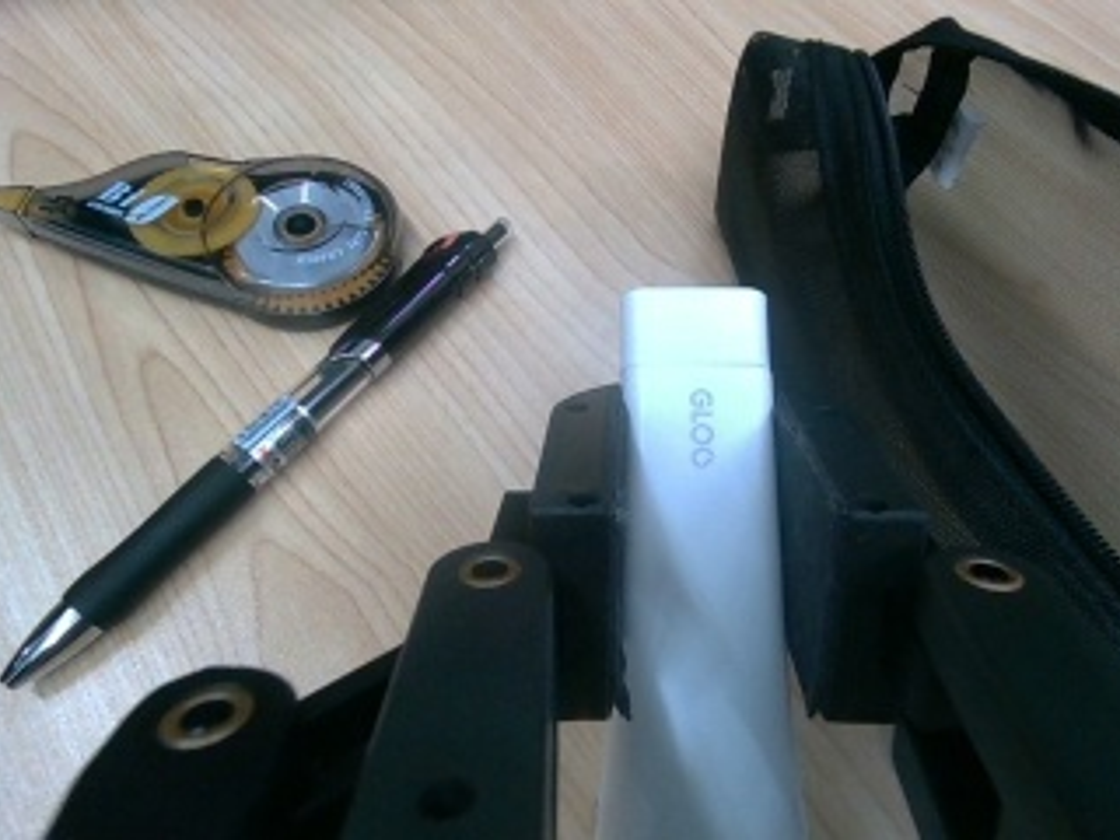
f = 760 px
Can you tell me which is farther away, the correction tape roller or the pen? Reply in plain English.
Seen from the camera, of the correction tape roller and the pen the further one is the correction tape roller.
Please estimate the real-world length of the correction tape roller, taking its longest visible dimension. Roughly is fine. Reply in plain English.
Measured end to end, the correction tape roller is approximately 0.10 m.
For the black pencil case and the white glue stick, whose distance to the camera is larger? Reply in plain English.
Between the white glue stick and the black pencil case, the one that lies farther from the camera is the black pencil case.
